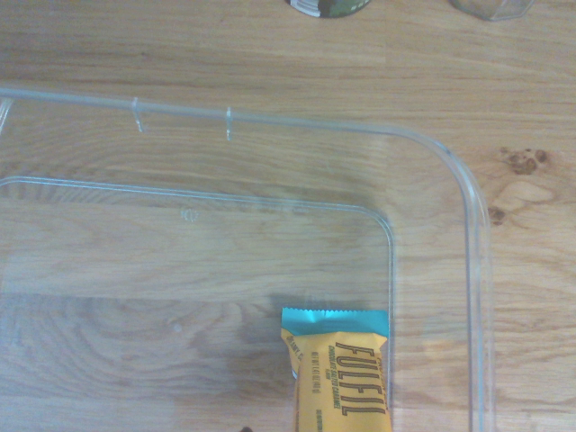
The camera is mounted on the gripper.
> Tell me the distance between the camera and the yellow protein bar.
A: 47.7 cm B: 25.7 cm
B: 25.7 cm
